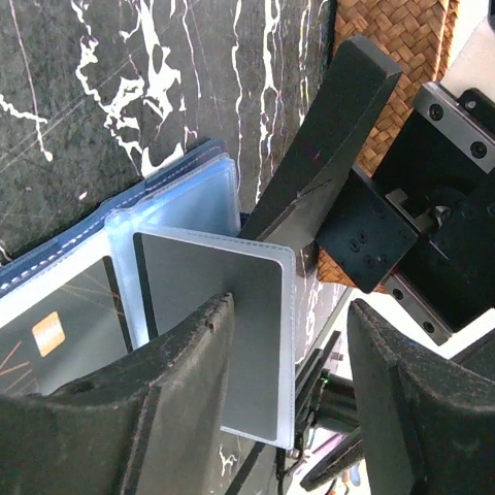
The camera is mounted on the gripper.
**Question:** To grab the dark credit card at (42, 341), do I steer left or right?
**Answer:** Hmm, left.

